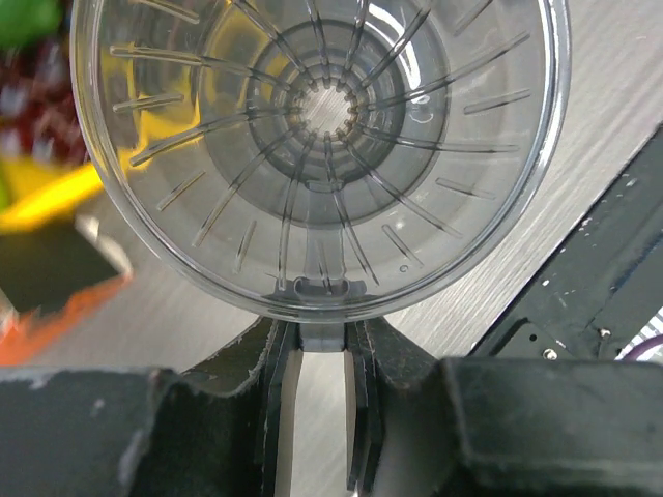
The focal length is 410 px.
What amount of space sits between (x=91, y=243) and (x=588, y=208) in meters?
0.385

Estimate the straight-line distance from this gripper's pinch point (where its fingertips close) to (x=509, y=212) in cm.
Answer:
7.5

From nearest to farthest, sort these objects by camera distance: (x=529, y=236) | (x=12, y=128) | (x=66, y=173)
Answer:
1. (x=12, y=128)
2. (x=66, y=173)
3. (x=529, y=236)

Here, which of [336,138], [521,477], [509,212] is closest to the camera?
[521,477]

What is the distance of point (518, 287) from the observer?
13.20 inches

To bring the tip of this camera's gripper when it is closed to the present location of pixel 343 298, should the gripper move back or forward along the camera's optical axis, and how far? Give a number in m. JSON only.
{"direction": "back", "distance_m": 0.040}

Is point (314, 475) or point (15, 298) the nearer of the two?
point (15, 298)

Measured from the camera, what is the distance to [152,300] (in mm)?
320

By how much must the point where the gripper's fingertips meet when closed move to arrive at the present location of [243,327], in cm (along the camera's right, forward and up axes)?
(-6.8, 17.8, -4.4)

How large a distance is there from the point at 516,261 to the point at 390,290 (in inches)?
10.34

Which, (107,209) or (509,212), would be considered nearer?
(509,212)

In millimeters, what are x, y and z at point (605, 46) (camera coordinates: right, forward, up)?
(211, 311, 158)

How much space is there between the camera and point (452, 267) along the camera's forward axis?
3.96 inches

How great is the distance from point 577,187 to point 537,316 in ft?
0.360

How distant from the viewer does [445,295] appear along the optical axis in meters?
0.333

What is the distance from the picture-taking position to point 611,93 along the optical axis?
31.6 centimetres

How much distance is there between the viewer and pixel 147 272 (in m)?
0.317

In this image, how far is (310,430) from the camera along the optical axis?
0.344 m

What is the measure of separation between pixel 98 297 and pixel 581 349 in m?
0.384

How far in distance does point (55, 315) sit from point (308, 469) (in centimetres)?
23.6

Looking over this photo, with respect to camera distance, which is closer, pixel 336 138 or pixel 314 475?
pixel 336 138

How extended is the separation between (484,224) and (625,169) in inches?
12.04

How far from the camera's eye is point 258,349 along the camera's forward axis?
8.9 cm

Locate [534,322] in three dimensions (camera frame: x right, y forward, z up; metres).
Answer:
(0.169, 0.339, -0.060)

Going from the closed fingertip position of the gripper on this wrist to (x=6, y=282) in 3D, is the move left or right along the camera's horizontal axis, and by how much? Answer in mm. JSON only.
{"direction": "left", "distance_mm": 161}

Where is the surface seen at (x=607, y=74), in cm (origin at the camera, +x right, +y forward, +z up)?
(21.5, 31.4, 13.8)

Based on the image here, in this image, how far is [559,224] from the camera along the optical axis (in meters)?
0.329
